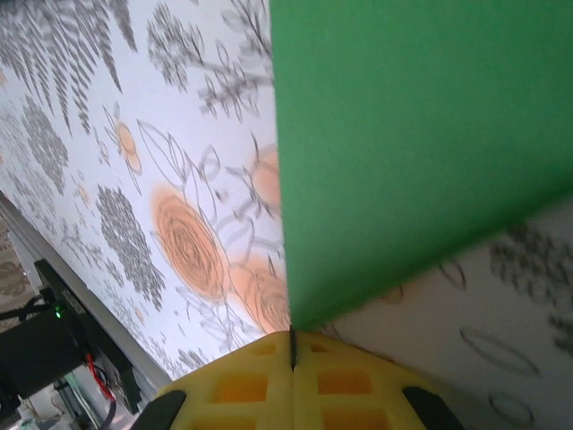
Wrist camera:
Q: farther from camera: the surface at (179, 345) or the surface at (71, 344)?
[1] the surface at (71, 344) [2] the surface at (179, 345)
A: 1
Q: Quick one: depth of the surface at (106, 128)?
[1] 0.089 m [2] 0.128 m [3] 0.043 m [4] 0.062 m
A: 2
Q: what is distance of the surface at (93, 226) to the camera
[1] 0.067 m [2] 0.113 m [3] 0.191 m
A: 3
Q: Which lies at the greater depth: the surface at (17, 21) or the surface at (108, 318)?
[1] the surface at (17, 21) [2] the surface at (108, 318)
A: 2
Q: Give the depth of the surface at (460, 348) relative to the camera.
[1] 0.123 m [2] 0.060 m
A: 2
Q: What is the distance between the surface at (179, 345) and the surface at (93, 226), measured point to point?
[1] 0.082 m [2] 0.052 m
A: 1
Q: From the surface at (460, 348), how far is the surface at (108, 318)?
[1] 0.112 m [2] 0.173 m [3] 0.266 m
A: 3
